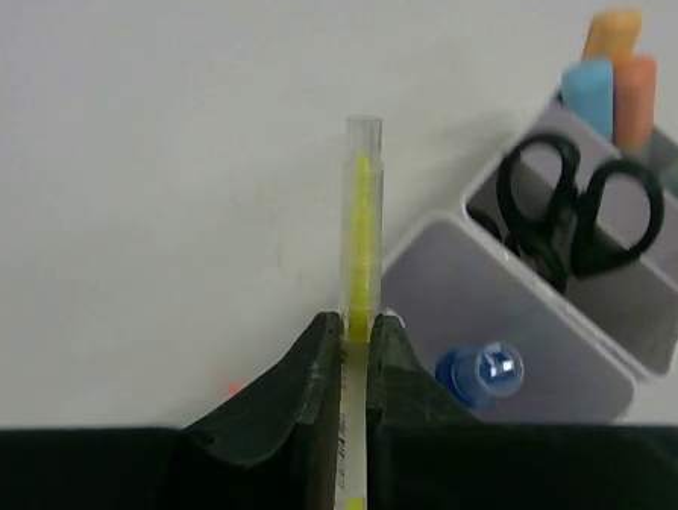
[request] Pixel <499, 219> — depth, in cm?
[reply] 24.9 cm
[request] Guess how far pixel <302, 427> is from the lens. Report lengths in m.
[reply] 0.081 m
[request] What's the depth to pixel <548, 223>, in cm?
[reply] 23.6 cm
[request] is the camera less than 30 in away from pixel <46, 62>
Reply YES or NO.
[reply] YES
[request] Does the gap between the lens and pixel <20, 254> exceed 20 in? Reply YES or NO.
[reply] NO
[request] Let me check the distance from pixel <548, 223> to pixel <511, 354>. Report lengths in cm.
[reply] 6.9 cm
